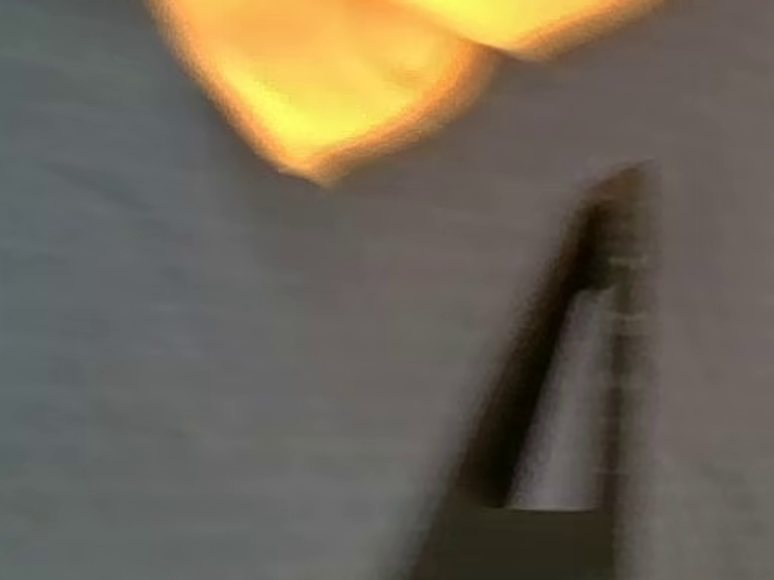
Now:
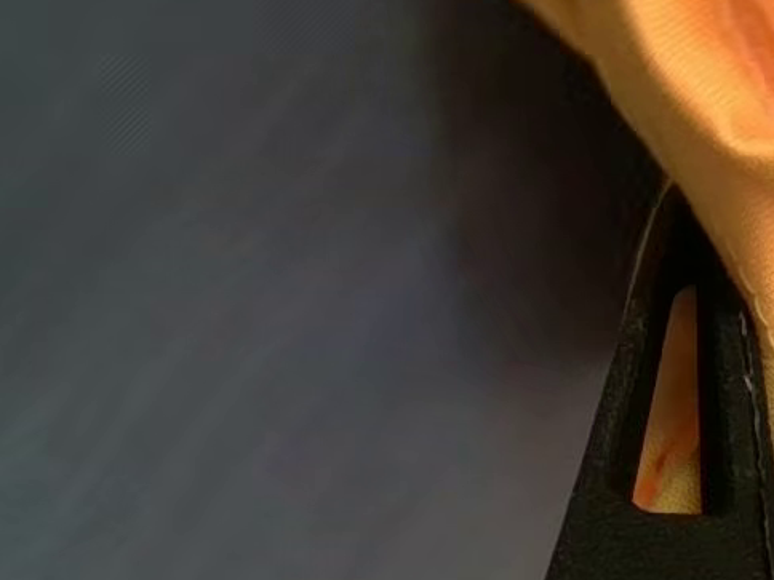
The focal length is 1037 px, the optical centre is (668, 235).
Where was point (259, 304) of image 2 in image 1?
[66, 121]
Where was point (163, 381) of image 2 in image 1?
out of view
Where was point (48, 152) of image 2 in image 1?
out of view
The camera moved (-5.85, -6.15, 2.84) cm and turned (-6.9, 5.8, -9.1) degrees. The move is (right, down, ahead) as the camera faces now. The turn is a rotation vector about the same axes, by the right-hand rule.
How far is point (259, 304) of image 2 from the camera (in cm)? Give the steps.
In image 1: (66, 121)
Lens distortion: small
Corrected for the turn = (66, 121) rotated by (6.9, -5.8, 9.1) degrees = (-64, -133)
Shift in y = -133 - 304 = -437 px
Pixels from centre = -133 - 235 = -368 px
Depth = (focal length × move down - pixels from centre × move ahead) / shift = (1037 × (-6.15) - (-368) × 2.84) / (-437) = (-6377.55 - (-1045.12)) / (-437) = -5332.43 / (-437) = 12.2 cm
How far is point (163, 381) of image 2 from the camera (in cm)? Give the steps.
In image 1: out of view, so can't triangulate
Estimated depth ≈ 11.7 cm
